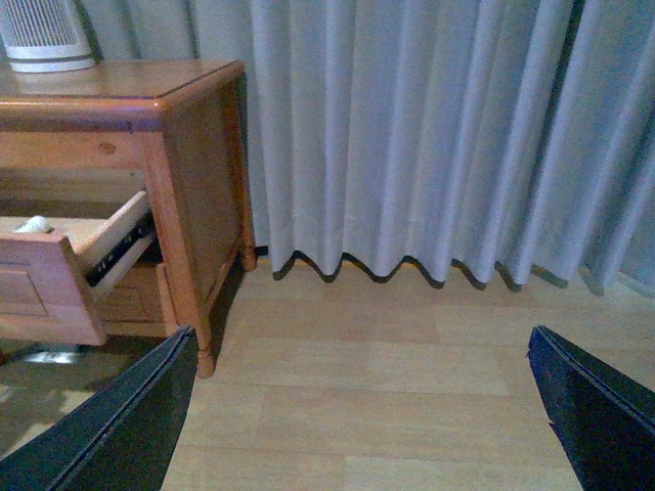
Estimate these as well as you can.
closer to camera: pixel (614, 20) or the medicine bottle at (34, 224)?
The medicine bottle at (34, 224)
How far into the scene is pixel (355, 470), counting from the camera?
24 inches
Between pixel (242, 396) and the medicine bottle at (34, 224), how far is it?
17 inches
What is the depth value of pixel (404, 48)?
29 inches
